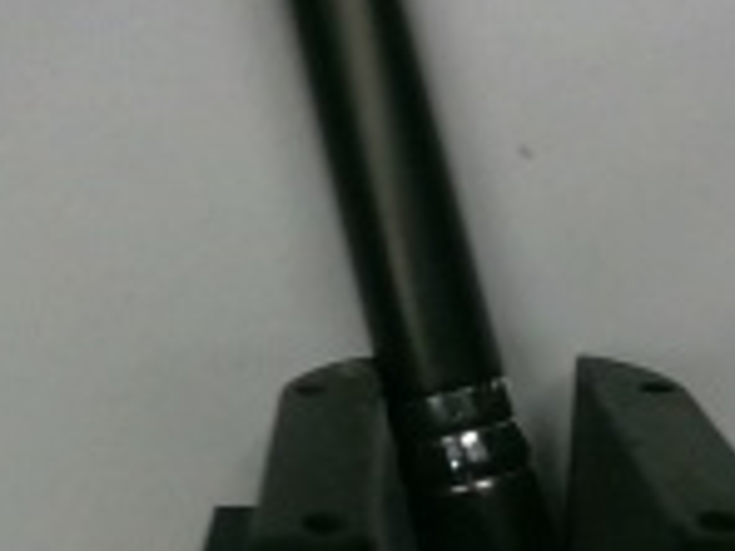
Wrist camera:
Q: Camera-to-makeup brush at (379, 156) range?
A: 98 millimeters
Q: Let me know the depth of the surface at (374, 27).
A: 109 millimeters
Q: Quick one: the surface at (439, 389) nearer the lens than the surface at (429, 42)? Answer yes or no.
A: yes
